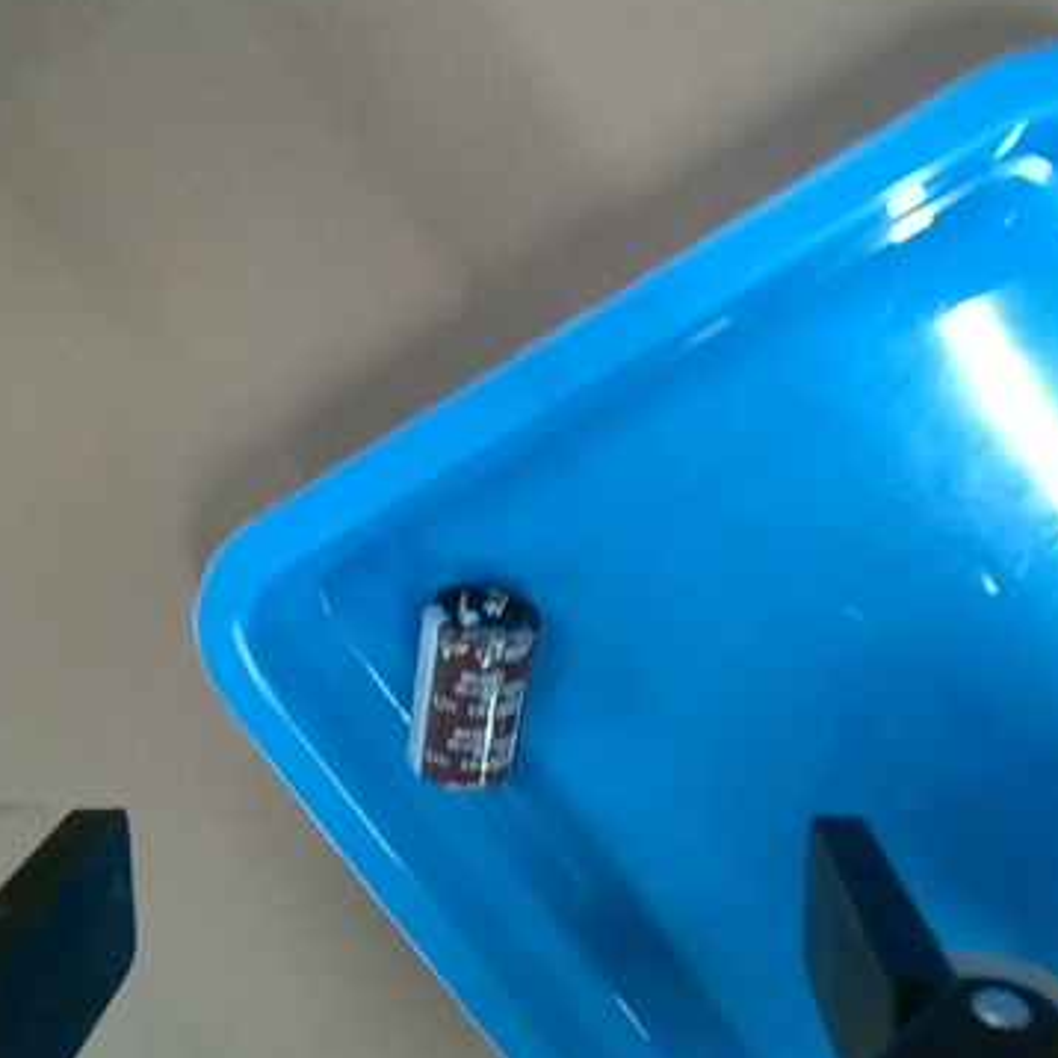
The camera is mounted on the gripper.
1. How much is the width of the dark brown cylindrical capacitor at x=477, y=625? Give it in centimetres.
around 2.7 centimetres
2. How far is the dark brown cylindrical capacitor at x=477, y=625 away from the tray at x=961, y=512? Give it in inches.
around 4.9 inches
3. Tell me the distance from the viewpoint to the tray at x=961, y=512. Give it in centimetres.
around 28.6 centimetres
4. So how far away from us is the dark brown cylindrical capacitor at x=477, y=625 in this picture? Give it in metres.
around 0.284 metres
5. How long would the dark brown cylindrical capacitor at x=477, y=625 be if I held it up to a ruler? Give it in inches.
around 2.0 inches
